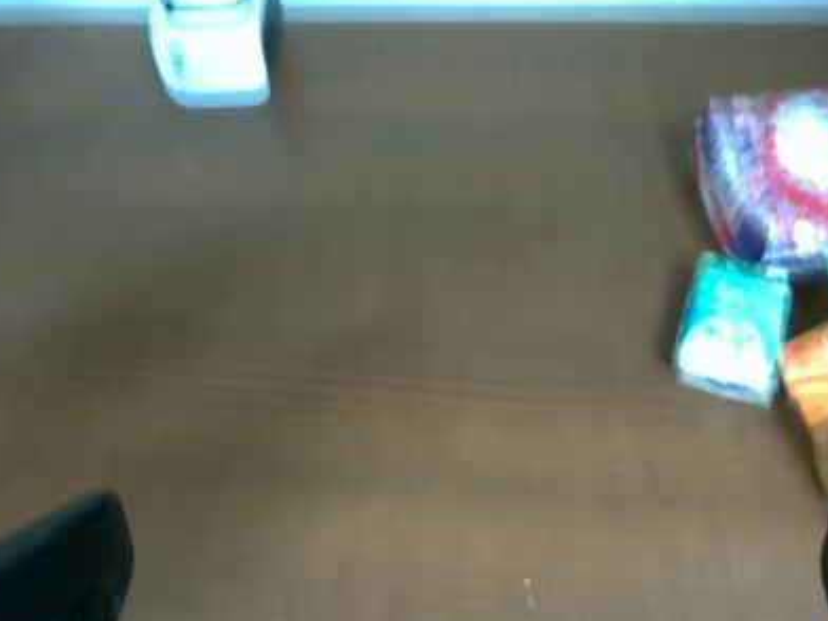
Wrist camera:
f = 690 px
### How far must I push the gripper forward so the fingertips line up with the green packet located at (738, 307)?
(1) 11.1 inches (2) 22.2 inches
(1) 11.1 inches

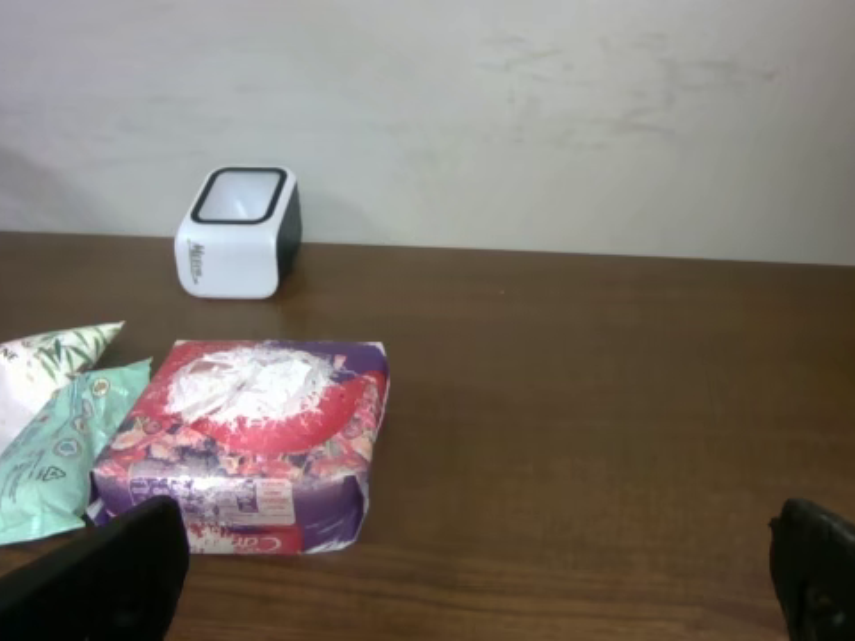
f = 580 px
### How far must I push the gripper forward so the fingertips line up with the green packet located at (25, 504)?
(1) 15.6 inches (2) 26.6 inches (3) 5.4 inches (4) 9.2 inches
(3) 5.4 inches

